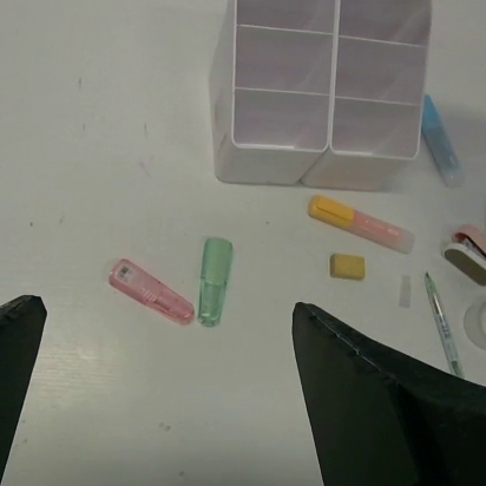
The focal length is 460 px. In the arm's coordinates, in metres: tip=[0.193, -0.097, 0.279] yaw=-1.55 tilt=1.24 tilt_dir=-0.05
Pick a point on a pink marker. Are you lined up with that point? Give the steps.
Pink marker: at (127, 276)
Where the gripper would land if it went straight down: (118, 384)
Gap right in the picture ≈ 0.003 m
Gap up in the picture ≈ 0.094 m
Picture right, in the arm's axes = (cos(yaw), sin(yaw)) = (cos(-1.55), sin(-1.55)) = (0.021, -1.000)
Picture up, in the arm's axes = (-sin(yaw), cos(yaw)) = (1.000, 0.021)
Move = gap right × picture right + gap up × picture up = 0.003 × (0.021, -1.000) + 0.094 × (1.000, 0.021) = (0.094, -0.001) m
New position = tip + move = (0.193, -0.097) + (0.094, -0.001) = (0.287, -0.098) m
Distance to move = √(0.094² + (-0.001)²) = 0.094 m
Lined up (within 0.02 m)? 0.094 ≥ 0.02, so no
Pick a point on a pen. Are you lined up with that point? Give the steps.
Pen: at (447, 339)
Where the gripper would land if it went straight down: (118, 384)
Gap right in the picture ≈ 0.328 m
Gap up in the picture ≈ 0.051 m
Picture right, in the arm's axes = (cos(yaw), sin(yaw)) = (cos(-1.55), sin(-1.55)) = (0.021, -1.000)
Picture up, in the arm's axes = (-sin(yaw), cos(yaw)) = (1.000, 0.021)
Move = gap right × picture right + gap up × picture up = 0.328 × (0.021, -1.000) + 0.051 × (1.000, 0.021) = (0.058, -0.327) m
New position = tip + move = (0.193, -0.097) + (0.058, -0.327) = (0.251, -0.424) m
Distance to move = √(0.058² + (-0.327)²) = 0.332 m
Lined up (within 0.02 m)? 0.332 ≥ 0.02, so no
